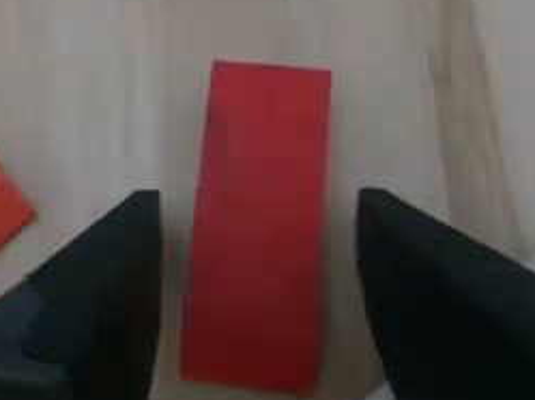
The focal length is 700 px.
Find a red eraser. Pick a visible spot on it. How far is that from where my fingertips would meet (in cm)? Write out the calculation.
Where the fingertips would meet: pixel (263, 225), depth ≈ 11.0 cm
Red eraser: pixel (256, 222), depth ≈ 10.9 cm
Ahead = object depth - fingertip depth = 10.9 - 11.0 = -0.1 cm
Right of the fingertips ≈ -0.1 cm
Down from the fingertips ≈ 0.0 cm
Distance = √(ahead² + right² + down²) = √((-0.1)² + (-0.1)² + 0.0²) = 0.1 cm
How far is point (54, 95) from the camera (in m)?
0.123
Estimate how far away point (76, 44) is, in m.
0.125
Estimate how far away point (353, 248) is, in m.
0.110
